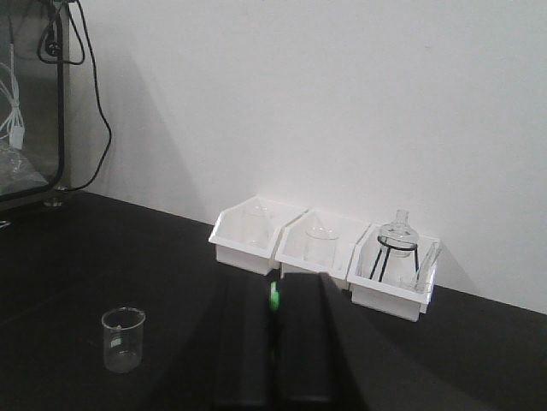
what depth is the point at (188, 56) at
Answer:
113.6 centimeters or so.
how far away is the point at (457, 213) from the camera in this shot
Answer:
About 94.7 centimeters from the camera.
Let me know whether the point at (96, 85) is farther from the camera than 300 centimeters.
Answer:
no
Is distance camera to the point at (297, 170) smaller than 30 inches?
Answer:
no
